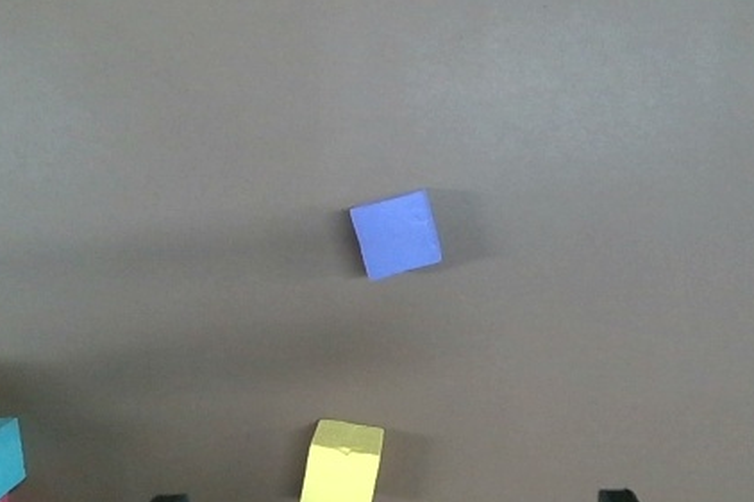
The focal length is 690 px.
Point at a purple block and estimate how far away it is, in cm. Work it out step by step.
Pixel: (395, 229)
Opposite edges: (360, 244), (434, 224)
Apparent size = √((434 - 360)² + (244 - 224)²) = 77 px
Real size ≈ 6.0 cm
Depth = focal length · real size / apparent size = 690 · 6.0 / 77 = 53.8 cm
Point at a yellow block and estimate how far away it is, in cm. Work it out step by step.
Pixel: (343, 458)
Opposite edges: (308, 465), (375, 477)
Apparent size = √((375 - 308)² + (477 - 465)²) = 68 px
Real size ≈ 5.6 cm
Depth = focal length · real size / apparent size = 690 · 5.6 / 68 = 56.8 cm
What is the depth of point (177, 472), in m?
0.630
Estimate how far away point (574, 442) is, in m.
0.629
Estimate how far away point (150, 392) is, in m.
0.619
